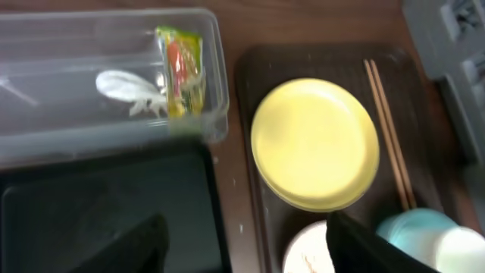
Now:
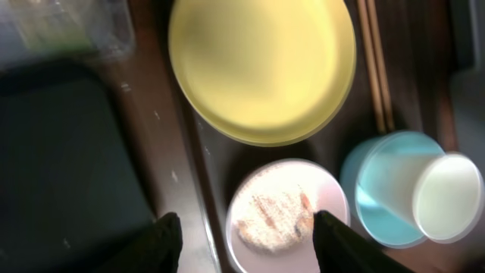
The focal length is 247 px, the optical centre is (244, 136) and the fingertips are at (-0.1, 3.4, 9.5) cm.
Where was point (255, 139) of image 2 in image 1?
[303, 204]
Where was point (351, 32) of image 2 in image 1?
[373, 130]
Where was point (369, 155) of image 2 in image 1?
[394, 226]
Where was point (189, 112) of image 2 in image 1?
[256, 180]
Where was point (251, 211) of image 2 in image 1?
[302, 267]
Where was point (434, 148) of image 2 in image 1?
[449, 222]
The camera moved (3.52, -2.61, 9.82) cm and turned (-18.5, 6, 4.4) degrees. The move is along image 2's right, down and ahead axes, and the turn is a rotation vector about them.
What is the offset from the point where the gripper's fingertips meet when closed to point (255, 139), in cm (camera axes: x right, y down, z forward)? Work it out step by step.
Match in image 1: (303, 204)
Lens distortion: small, but the shift is too small to rely on once the turn is undone
Depth ≈ 24.3 cm
Right of the camera = (x − centre x) × depth ÷ focal length = (255 − 244) × 24.3 ÷ 247 = 1.1 cm
Down from the camera = (y − centre y) × depth ÷ focal length = (139 − 136) × 24.3 ÷ 247 = 0.3 cm
Offset = (right, down, depth) − fingertips = (1.1, 0.3, 24.3) − (-0.1, 3.4, 9.5) = (1.2, -3.1, 14.8) cm
Would the fingertips close on that exact spot? no
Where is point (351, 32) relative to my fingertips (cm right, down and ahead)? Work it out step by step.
Match in image 1: (373, 130)
Lens distortion: small, but the shift is too small to rely on once the turn is undone
Depth ≈ 25.0 cm
Right of the camera ≈ 10.9 cm
Down from the camera ≈ -10.7 cm
Offset = (right, down, depth) − fingertips = (10.9, -10.7, 25.0) − (-0.1, 3.4, 9.5) = (11.0, -14.1, 15.5) cm
Would the fingertips close on that exact spot? no
